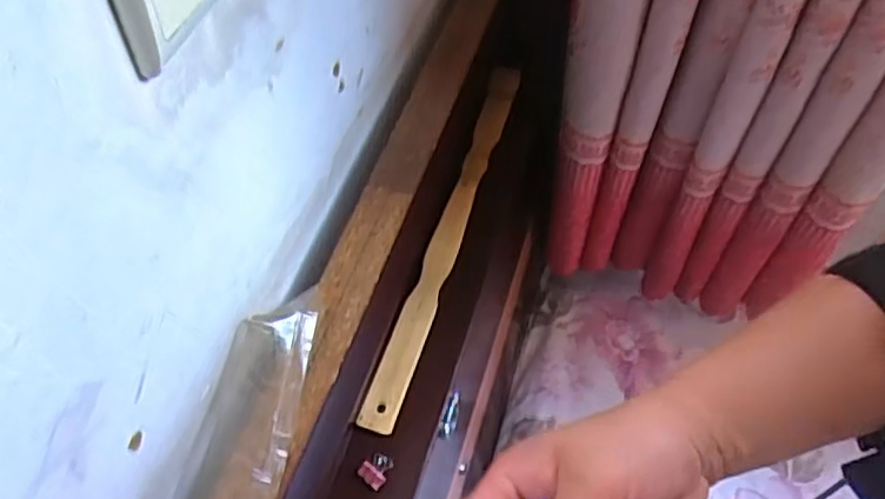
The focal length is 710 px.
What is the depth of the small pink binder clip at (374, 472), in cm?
53.3
